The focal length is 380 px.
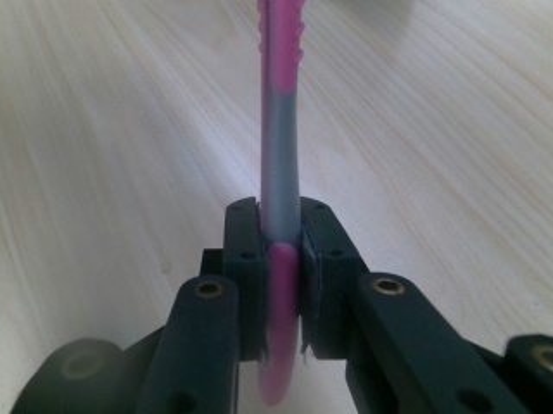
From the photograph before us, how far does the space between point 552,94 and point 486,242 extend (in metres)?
0.100

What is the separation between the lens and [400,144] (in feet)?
0.674

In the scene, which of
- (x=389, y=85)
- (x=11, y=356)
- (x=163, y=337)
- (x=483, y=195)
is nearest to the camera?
(x=163, y=337)

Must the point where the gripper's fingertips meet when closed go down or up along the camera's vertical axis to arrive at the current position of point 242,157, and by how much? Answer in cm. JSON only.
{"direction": "up", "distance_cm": 3.3}

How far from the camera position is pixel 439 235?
18.3 centimetres

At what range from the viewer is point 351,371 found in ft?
0.246

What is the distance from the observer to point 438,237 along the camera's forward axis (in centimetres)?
18.3

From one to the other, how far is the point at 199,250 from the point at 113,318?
0.165 ft

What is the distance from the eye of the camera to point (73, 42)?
0.820 feet

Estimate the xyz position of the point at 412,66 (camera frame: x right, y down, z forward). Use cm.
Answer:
(7.9, -8.3, 22.9)

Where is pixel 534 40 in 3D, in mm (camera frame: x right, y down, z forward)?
(151, -98, 234)

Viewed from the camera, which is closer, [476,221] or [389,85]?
[476,221]

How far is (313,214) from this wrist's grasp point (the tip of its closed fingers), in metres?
0.024

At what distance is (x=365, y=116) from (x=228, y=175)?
83 millimetres

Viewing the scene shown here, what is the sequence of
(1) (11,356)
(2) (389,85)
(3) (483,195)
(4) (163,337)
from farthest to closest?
(2) (389,85) > (3) (483,195) > (1) (11,356) > (4) (163,337)

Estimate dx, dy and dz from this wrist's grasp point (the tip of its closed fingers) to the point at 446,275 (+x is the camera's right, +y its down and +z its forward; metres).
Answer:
(0.077, 0.024, 0.062)

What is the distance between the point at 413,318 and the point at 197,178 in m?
0.154

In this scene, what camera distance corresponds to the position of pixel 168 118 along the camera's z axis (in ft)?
0.715

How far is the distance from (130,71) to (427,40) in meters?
0.187

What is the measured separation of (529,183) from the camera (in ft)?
0.635

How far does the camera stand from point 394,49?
23.6cm

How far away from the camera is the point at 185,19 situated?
10.02 inches

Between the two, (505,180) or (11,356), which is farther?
(505,180)

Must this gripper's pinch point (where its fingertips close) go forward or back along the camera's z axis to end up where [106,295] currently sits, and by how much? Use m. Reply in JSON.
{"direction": "forward", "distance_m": 0.059}

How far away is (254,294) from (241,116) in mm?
159

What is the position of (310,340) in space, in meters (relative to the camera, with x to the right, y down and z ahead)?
(0.007, 0.028, 0.080)

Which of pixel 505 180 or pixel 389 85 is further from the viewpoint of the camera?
pixel 389 85
